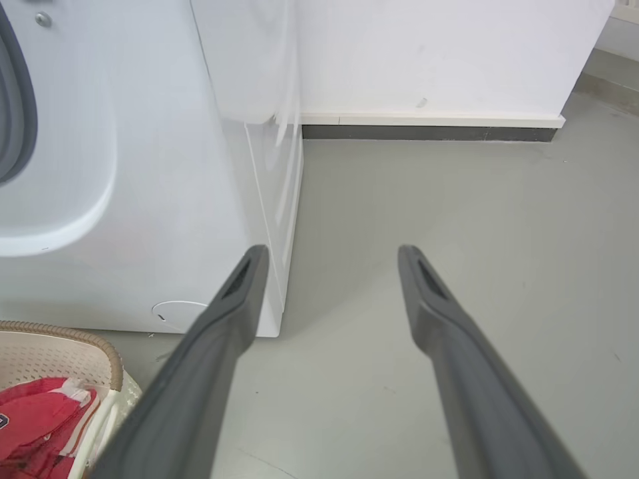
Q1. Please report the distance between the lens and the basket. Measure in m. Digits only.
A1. 0.441

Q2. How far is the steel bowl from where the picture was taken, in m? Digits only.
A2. steel bowl not found

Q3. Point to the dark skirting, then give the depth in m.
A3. (429, 132), 0.859 meters

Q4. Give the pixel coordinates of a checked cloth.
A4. not visible

